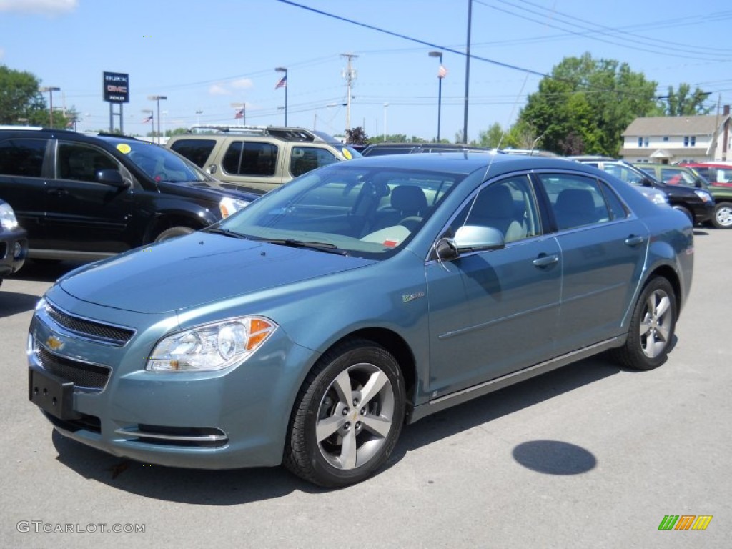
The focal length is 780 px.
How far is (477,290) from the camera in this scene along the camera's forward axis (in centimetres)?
447

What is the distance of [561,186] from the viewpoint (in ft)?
17.8

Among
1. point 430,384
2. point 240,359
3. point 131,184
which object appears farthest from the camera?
point 131,184

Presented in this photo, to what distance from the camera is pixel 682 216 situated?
21.5 feet

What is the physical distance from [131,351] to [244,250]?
1.11 meters

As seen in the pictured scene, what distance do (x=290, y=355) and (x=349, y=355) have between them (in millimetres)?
354

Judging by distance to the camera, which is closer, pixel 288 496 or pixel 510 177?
pixel 288 496

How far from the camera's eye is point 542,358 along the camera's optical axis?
199 inches

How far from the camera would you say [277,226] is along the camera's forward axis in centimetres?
490

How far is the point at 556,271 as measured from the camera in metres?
5.02

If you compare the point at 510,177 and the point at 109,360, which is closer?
the point at 109,360

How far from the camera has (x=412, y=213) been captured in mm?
4609

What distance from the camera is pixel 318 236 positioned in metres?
4.63

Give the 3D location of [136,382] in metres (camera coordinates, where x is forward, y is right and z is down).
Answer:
(3.45, -1.01, 0.47)

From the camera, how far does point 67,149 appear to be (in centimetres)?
954

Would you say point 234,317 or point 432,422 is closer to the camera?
point 234,317

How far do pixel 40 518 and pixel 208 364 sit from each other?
1022 millimetres

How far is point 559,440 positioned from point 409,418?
3.34 feet

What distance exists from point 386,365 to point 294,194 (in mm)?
1772

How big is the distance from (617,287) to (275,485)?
2979 mm

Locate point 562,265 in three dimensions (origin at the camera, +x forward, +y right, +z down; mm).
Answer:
(5059, 1270, -58)

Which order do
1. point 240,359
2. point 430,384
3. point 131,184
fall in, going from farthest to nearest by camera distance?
point 131,184 > point 430,384 > point 240,359

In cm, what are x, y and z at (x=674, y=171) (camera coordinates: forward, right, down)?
(2139, 844, -283)
